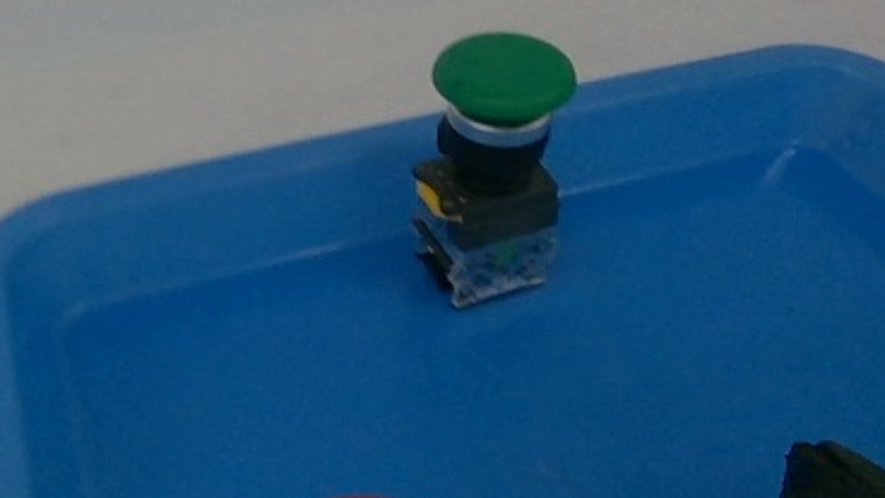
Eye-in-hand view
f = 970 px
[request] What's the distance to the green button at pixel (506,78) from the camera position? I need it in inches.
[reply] 10.0
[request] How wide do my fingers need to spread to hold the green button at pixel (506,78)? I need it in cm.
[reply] 3.8
